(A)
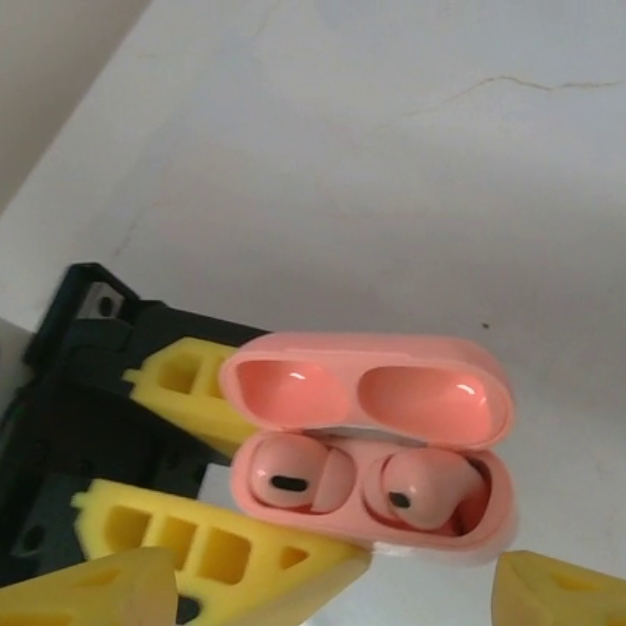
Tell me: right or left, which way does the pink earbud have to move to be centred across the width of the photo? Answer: Left
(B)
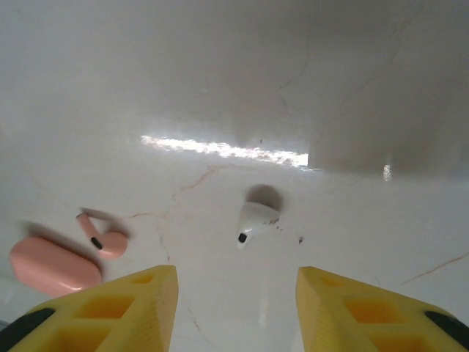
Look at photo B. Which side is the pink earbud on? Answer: Left
